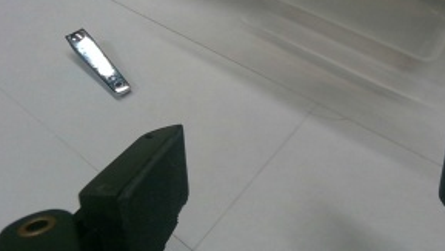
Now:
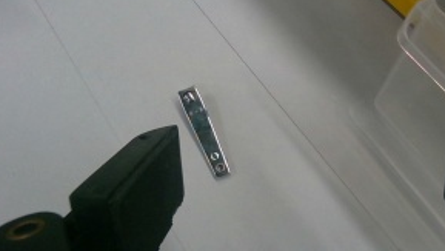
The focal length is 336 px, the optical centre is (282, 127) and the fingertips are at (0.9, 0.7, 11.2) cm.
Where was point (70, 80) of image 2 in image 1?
out of view
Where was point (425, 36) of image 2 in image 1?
out of view
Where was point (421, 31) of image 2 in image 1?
out of view
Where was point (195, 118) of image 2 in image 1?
[85, 53]
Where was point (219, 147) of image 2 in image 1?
[116, 72]
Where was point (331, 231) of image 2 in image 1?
[245, 107]
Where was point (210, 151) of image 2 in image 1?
[106, 77]
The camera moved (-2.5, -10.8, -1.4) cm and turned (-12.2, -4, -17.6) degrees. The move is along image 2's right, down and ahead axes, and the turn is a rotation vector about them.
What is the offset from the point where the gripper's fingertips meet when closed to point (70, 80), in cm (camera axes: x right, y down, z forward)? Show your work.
Match in image 1: out of view, so can't triangulate
Depth: about 21.3 cm
Right of the camera: about -13.6 cm
Down from the camera: about -3.0 cm
From the fingertips = (right, down, depth) - fingertips = (-13.6, -3.0, 21.3) - (0.9, 0.7, 11.2) = (-14.5, -3.7, 10.1) cm
Between the fingers? no
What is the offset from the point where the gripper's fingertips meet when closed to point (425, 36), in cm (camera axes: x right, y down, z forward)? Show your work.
Match in image 1: out of view, so can't triangulate
Depth: about 11.8 cm
Right of the camera = (x - centre x) * depth / focal length = (425 - 282) * 11.8 / 336 = 5.0 cm
Down from the camera = (y - centre y) * depth / focal length = (36 - 127) * 11.8 / 336 = -3.2 cm
From the fingertips = (right, down, depth) - fingertips = (5.0, -3.2, 11.8) - (0.9, 0.7, 11.2) = (4.1, -3.9, 0.6) cm
Between the fingers? no
